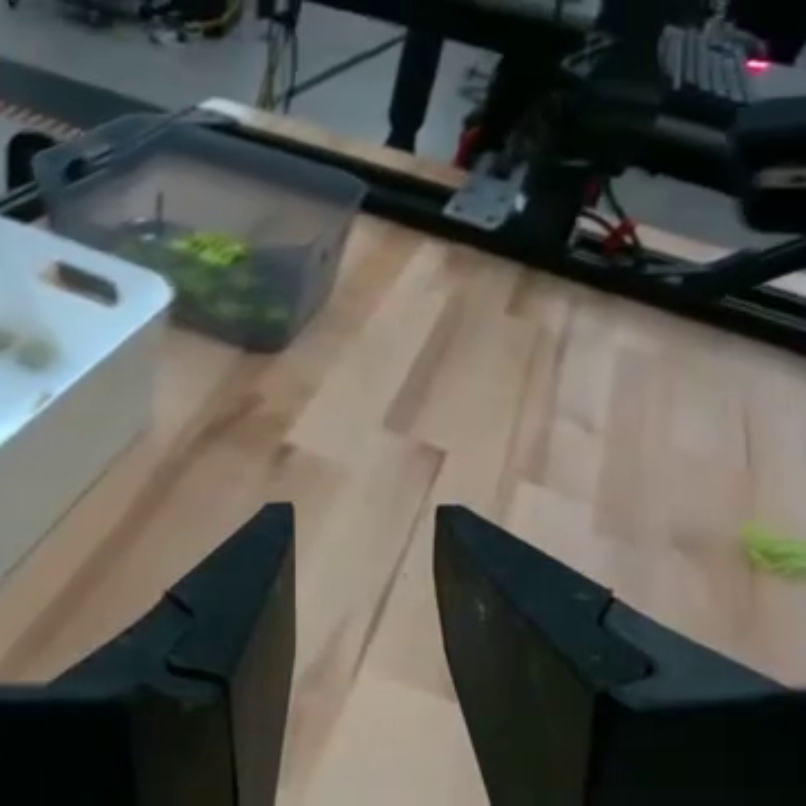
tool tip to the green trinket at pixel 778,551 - 15.3 inches
